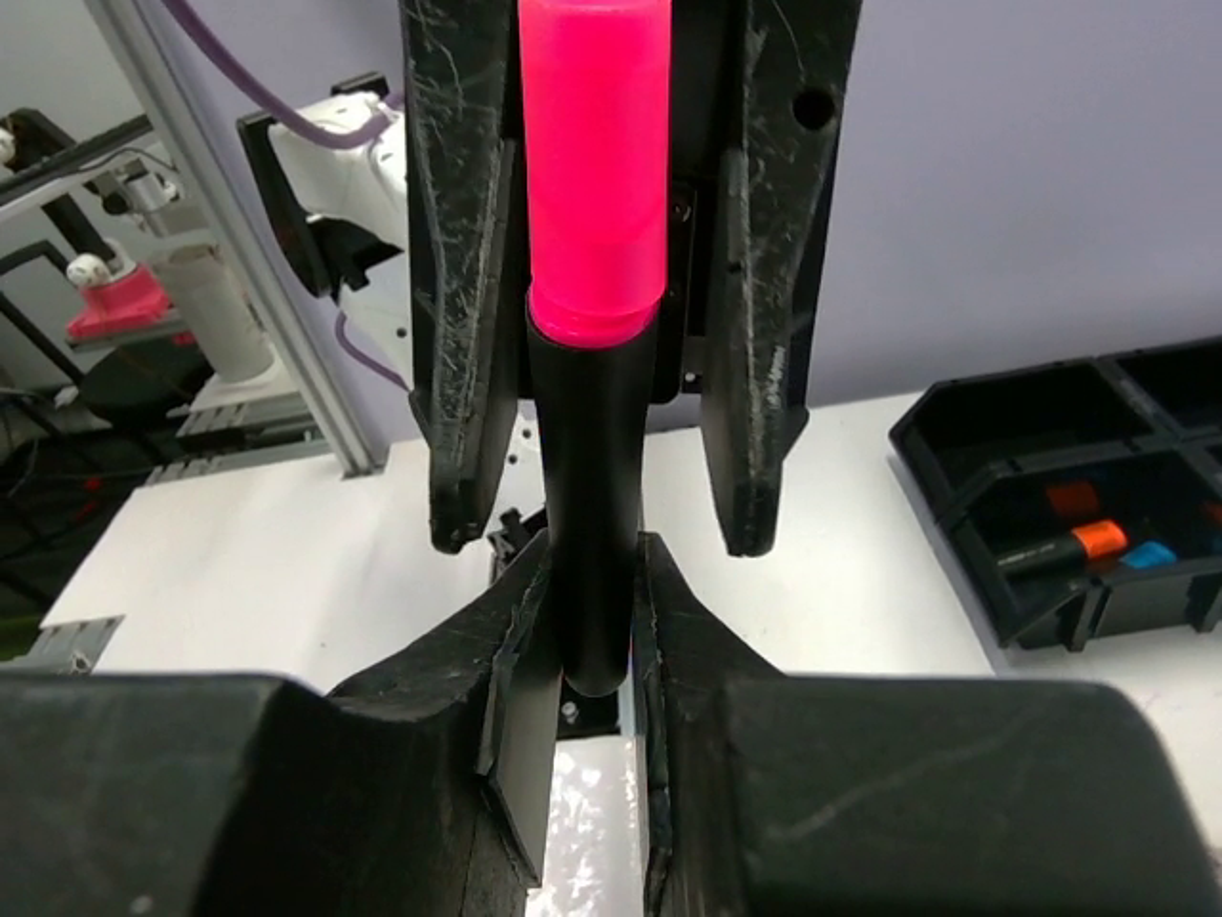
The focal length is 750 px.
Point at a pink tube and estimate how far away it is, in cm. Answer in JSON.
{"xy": [596, 56], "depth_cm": 7.1}
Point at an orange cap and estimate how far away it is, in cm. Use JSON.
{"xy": [1104, 539], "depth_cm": 56.9}
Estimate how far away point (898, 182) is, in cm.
69.0
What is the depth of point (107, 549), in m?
0.813
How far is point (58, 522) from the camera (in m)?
2.263
